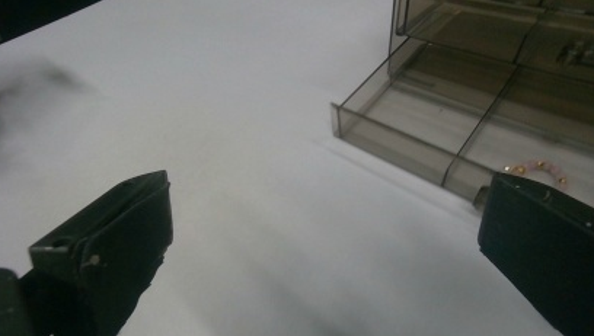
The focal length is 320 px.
The spot at (143, 132) is how far from the camera, in inches? Answer in JSON.
Answer:
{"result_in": 10.1}
Distance, the spot at (472, 224) to the spot at (429, 176), in inches? Answer in JSON.
Answer:
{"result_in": 1.3}
For this image, determine the depth of the spot at (515, 121). Use inches. Answer in JSON.
Answer:
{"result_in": 8.2}
The spot at (123, 13) is how far from the camera, in inches? Answer in JSON.
Answer:
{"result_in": 17.1}
10 inches: is the spot at (550, 22) farther than that from the camera? Answer in JSON.
Answer:
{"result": false}
Give me the depth of the spot at (429, 176). Use inches. Answer in JSON.
Answer:
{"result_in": 7.3}
For the spot at (38, 68) and the spot at (472, 224), which is farther from the camera? Answer in JSON.
Answer:
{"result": "spot at (38, 68)"}
